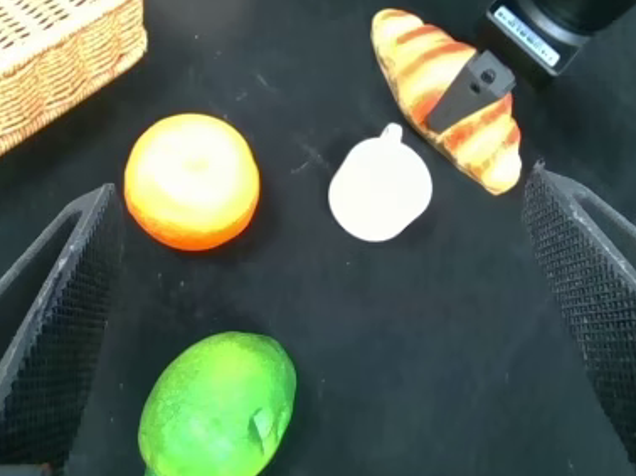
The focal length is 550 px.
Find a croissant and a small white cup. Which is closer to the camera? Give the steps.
Croissant: at (421, 56), depth ≈ 36.8 cm
Small white cup: at (381, 184), depth ≈ 31.7 cm
Depths: 31.7 < 36.8
Closer to the camera: small white cup
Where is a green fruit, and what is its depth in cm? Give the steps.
Position in the image: (219, 401)
Edge pixels: (153, 388), (275, 448)
Apparent span = √((275 − 153)² + (448 − 388)²) = 136 px
Physical span ≈ 6.0 cm
Distance = focal length × physical span / apparent span = 550 × 6.0 / 136 = 24.3 cm
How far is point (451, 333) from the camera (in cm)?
32.8
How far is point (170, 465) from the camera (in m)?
0.224
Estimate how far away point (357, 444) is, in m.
0.287
